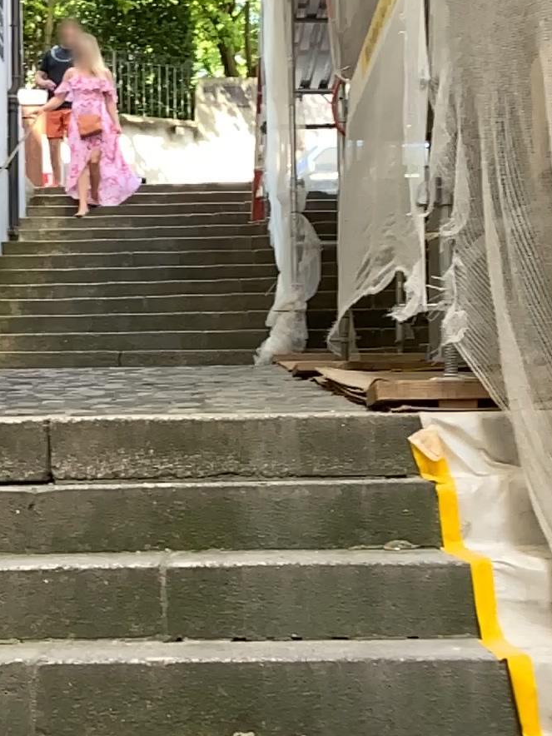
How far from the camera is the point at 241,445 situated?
3415 millimetres

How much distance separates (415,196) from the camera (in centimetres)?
416

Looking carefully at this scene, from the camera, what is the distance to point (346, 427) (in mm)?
3550

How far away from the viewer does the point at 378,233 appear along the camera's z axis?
4623 mm

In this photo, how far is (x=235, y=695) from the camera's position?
255cm

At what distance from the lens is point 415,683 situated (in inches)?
101

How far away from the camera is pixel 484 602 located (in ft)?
9.12
